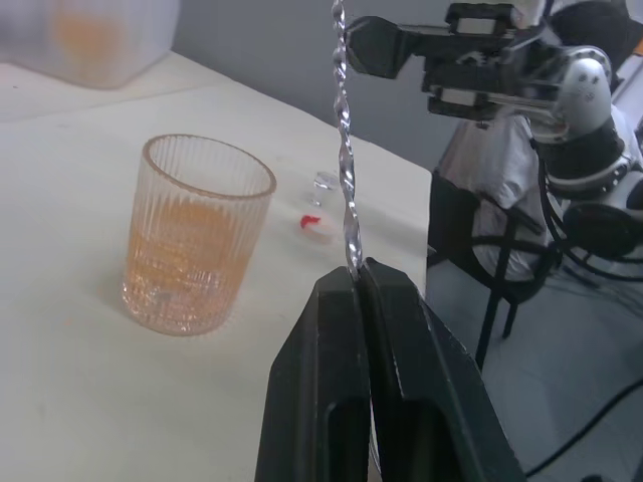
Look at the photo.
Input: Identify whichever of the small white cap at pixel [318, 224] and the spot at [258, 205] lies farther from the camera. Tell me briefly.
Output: It would be the small white cap at pixel [318, 224].
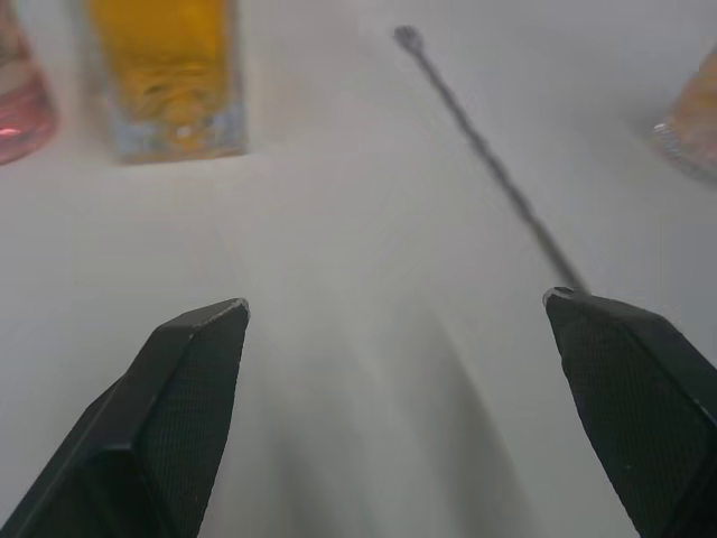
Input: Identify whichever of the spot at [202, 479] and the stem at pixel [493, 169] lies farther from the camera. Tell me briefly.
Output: It would be the stem at pixel [493, 169].
